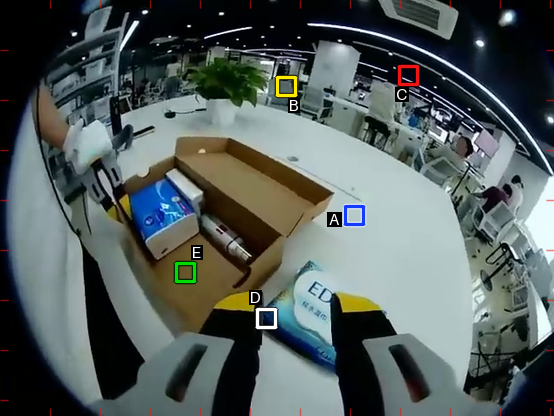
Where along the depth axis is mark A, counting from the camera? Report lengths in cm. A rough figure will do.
41 cm
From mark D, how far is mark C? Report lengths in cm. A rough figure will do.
641 cm
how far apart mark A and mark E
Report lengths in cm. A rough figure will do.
38 cm
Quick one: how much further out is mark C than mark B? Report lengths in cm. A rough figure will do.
54 cm
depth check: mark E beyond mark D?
yes
